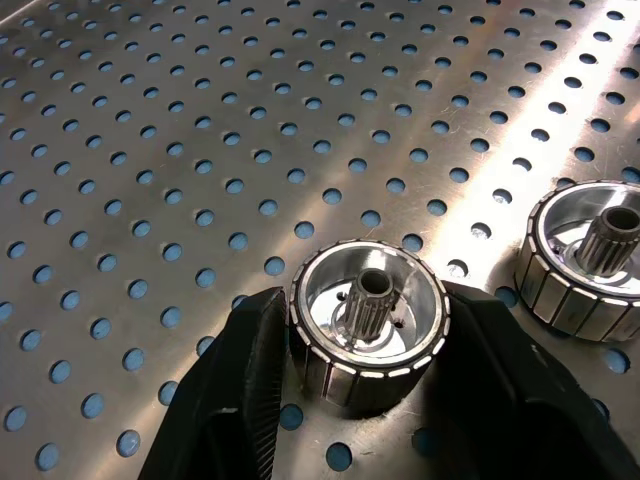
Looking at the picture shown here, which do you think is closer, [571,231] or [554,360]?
[554,360]

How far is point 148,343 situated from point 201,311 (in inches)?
0.67

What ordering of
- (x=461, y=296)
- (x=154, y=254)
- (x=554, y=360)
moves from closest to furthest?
1. (x=554, y=360)
2. (x=461, y=296)
3. (x=154, y=254)

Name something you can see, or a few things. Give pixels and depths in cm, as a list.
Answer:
- metal roller (368, 318): 8.5 cm

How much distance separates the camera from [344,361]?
0.08 metres

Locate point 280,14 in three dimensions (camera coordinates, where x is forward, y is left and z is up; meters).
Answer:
(0.184, 0.019, 0.109)

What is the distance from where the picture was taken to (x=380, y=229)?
0.12 metres

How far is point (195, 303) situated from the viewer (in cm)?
11.6

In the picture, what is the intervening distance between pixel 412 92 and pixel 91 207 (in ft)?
0.42

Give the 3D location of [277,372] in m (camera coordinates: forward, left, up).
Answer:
(0.097, 0.011, -0.032)

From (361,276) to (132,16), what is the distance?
0.19 meters

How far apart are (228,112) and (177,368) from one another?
99mm

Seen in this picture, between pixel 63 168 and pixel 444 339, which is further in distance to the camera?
pixel 63 168

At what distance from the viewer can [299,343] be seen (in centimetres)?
9.0

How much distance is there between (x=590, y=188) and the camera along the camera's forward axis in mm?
102

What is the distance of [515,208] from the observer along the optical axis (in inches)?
4.97

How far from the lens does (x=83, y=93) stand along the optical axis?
169mm

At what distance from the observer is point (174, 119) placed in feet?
0.51
